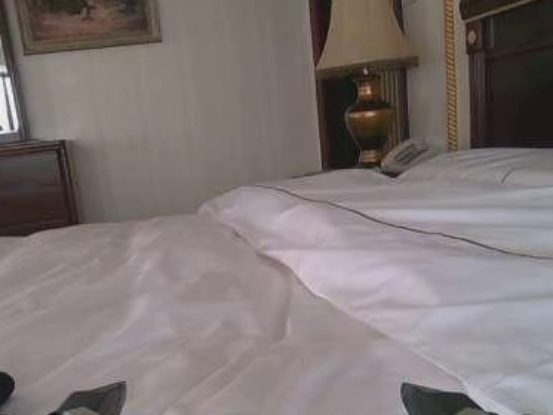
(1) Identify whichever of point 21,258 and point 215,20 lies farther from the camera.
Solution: point 215,20
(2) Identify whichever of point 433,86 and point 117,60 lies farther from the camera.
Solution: point 117,60
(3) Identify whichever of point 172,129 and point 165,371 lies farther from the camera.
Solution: point 172,129
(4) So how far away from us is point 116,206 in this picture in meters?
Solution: 3.60
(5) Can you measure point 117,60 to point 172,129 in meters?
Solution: 0.52
